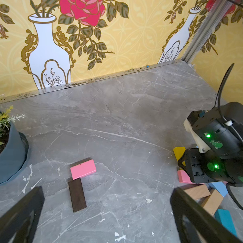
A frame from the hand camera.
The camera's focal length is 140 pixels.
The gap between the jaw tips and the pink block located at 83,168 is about 25.7 cm.
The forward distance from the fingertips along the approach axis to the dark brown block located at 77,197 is 13.3 cm.
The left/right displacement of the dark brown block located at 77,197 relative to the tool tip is 6.2 cm left.
